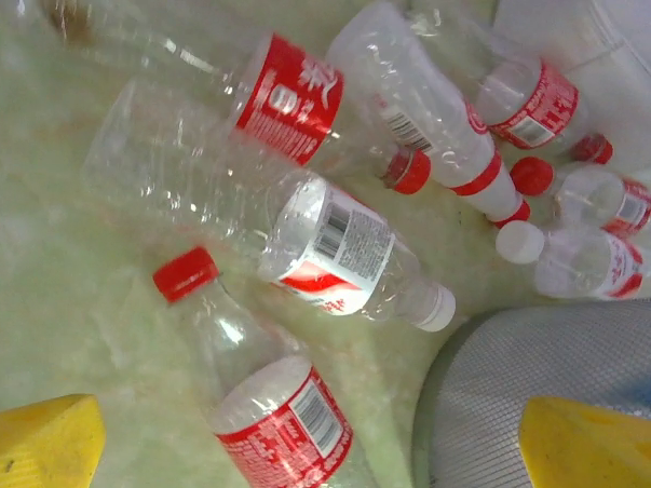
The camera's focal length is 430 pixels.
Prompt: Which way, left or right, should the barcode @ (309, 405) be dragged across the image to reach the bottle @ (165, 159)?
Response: left

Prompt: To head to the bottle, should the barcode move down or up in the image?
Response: up

